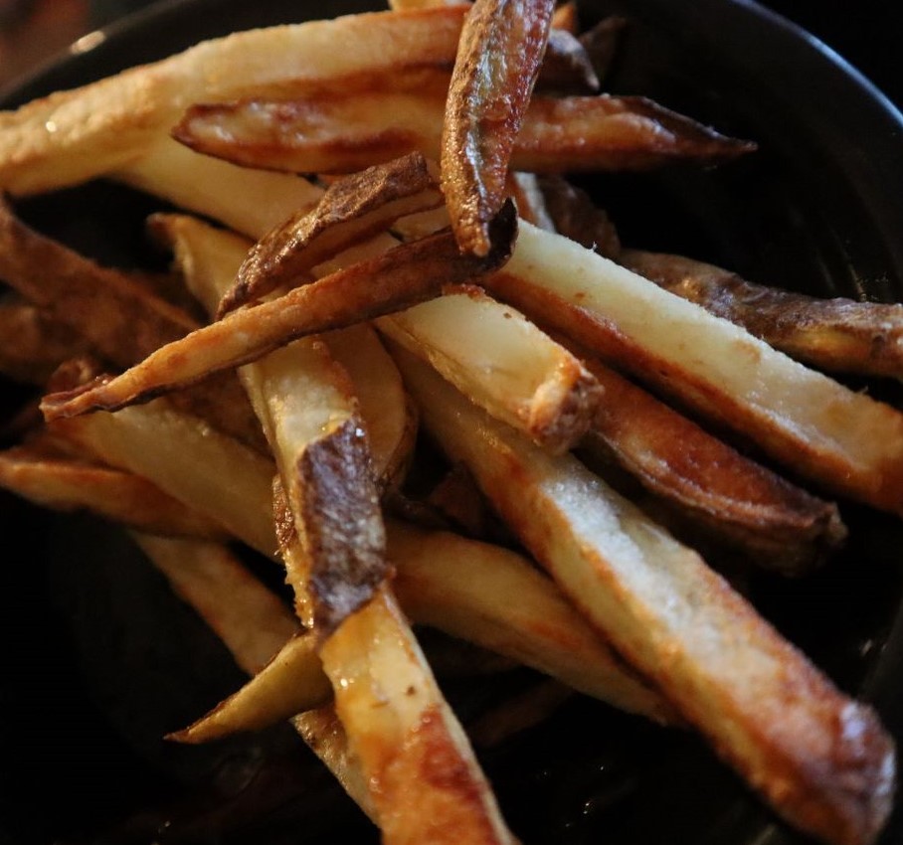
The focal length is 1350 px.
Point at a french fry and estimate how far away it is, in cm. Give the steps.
Location: (422, 124)
Edges: (179, 128), (752, 144)
Span in pixels = √((752 − 179)² + (144 − 128)²) = 573 px
True span ≈ 7.2 cm
Depth = focal length × true span ÷ span in pixels = 1350 × 7.2 ÷ 573 = 17.0 cm
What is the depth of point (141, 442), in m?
0.170
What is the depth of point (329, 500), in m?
0.141
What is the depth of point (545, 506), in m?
0.147
